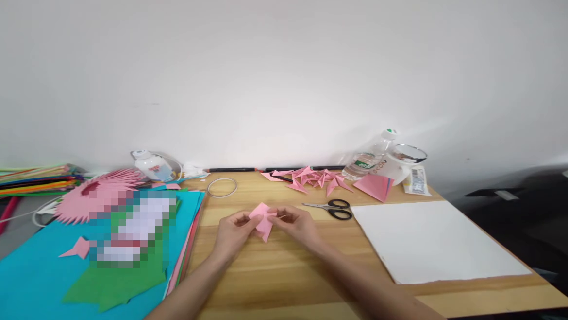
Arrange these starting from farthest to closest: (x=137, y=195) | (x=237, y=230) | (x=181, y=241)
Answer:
(x=137, y=195)
(x=181, y=241)
(x=237, y=230)

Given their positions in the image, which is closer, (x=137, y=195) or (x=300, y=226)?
(x=300, y=226)

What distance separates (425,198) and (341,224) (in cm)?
27.8

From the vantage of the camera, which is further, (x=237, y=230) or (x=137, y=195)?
(x=137, y=195)

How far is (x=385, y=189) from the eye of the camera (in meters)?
0.453

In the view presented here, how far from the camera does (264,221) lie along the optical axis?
0.319 metres

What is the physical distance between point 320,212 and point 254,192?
0.181 metres

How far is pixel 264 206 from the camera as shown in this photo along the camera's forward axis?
32.7 centimetres

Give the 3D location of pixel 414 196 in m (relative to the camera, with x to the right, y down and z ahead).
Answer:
(0.361, 0.134, 0.478)

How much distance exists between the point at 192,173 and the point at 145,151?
14.0cm

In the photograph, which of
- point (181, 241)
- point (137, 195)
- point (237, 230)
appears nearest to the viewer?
point (237, 230)

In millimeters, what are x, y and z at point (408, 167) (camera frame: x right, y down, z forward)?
(319, 27, 438)

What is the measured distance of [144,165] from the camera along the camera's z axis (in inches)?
13.51

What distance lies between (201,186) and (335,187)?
386 millimetres

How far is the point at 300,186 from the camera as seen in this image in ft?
1.492

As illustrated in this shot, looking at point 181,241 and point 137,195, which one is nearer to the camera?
point 181,241

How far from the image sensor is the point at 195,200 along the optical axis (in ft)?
1.181

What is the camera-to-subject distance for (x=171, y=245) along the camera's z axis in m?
0.287

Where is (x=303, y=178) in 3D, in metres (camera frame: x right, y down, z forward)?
(0.056, 0.076, 0.481)

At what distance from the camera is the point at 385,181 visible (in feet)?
1.459

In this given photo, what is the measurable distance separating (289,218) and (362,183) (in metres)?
0.277

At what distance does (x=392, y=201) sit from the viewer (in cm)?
45.0

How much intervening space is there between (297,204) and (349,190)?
170mm
